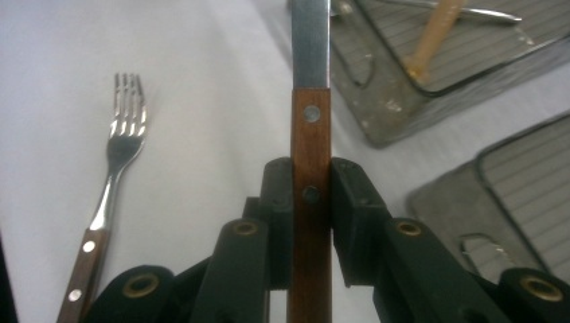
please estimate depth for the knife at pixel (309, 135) 8 cm
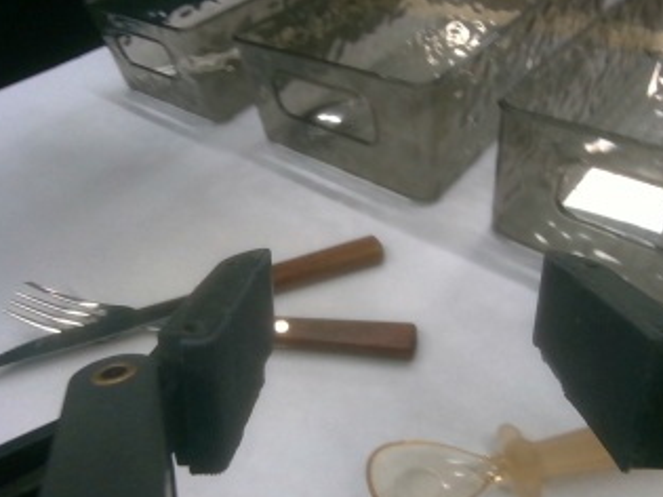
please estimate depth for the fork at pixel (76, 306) 26 cm
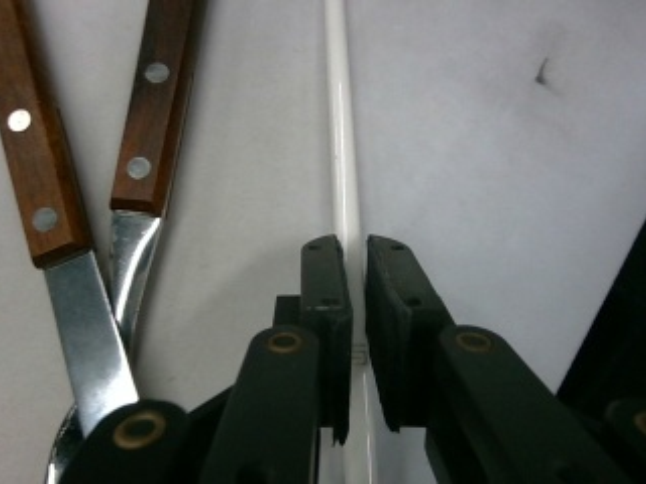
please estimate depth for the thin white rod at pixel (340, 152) 12 cm
